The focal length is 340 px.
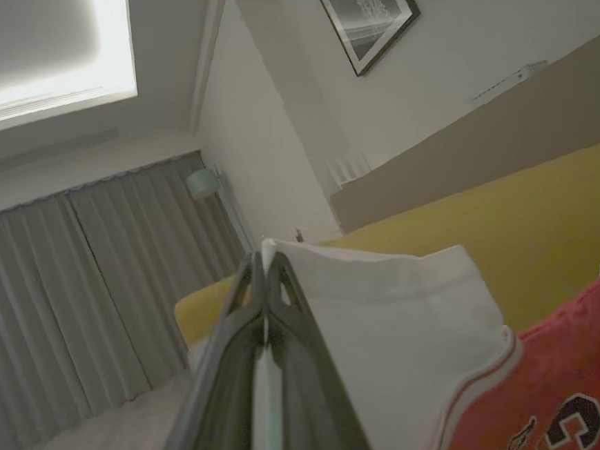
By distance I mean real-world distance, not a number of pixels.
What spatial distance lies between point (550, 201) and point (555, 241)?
0.07 meters

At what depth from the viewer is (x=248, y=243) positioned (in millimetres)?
3302

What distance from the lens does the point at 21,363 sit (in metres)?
2.56

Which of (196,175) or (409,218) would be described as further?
(196,175)

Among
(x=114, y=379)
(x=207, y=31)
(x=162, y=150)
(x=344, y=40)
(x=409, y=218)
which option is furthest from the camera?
(x=162, y=150)

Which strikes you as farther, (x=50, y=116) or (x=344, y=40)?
(x=50, y=116)

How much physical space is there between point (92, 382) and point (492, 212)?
10.801 feet

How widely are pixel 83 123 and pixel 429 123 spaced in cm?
267.7

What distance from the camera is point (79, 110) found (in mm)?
2496

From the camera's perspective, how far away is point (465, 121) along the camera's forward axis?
1067 mm

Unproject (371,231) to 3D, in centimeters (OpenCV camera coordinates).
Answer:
(25.3, 2.4, 124.7)

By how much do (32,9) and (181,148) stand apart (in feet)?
6.04

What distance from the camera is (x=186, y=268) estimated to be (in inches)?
128.58

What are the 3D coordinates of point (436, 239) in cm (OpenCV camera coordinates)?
(35.5, 3.8, 92.4)

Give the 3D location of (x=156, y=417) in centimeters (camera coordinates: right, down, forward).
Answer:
(-94.8, 128.4, 208.7)

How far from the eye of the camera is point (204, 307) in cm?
243.1

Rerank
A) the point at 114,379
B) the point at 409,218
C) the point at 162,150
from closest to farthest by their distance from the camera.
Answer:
the point at 409,218
the point at 114,379
the point at 162,150

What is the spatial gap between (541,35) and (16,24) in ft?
8.20

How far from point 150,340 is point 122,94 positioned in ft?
7.12

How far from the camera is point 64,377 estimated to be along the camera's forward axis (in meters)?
2.66

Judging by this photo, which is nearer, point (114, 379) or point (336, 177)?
point (336, 177)

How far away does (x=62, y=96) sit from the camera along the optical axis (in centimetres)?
234.9

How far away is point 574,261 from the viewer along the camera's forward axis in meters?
0.64
